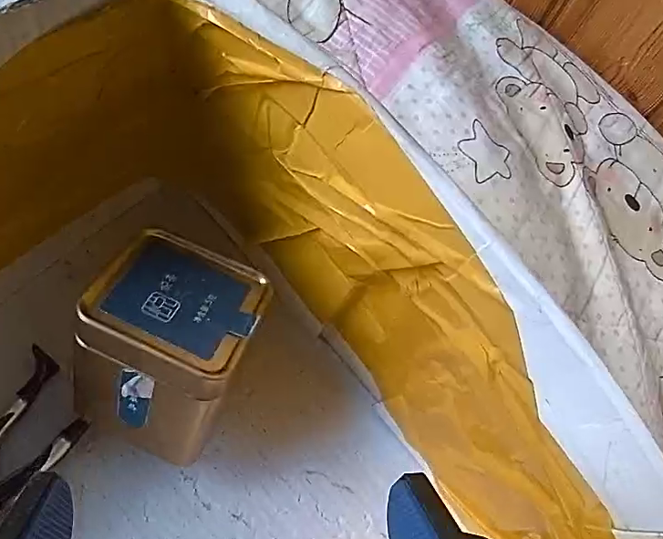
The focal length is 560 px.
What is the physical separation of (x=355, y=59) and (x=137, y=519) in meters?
0.234

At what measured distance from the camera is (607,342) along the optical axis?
10.01 inches

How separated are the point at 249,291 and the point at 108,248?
0.271ft

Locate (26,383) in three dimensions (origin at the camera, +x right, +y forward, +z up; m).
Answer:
(-0.112, 0.182, -0.041)

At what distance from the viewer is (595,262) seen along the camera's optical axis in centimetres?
27.2

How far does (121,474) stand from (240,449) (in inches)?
1.76

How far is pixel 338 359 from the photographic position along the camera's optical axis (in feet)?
0.713

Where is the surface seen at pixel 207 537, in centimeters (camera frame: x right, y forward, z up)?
(-4.2, 18.1, -9.6)

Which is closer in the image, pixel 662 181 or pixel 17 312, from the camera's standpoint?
pixel 17 312

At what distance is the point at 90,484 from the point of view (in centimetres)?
17.7

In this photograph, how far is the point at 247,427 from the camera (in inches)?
7.88

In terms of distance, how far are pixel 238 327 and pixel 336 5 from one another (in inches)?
8.32

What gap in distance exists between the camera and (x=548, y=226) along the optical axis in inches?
10.62

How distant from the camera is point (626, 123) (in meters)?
0.312

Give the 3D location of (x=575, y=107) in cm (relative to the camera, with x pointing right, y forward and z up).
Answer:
(14.8, 30.4, 9.8)

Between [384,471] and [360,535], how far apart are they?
0.087ft

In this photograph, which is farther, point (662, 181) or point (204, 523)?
point (662, 181)

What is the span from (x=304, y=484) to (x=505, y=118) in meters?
0.212

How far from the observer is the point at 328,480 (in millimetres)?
200

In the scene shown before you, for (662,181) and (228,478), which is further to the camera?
(662,181)

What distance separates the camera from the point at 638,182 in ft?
0.992
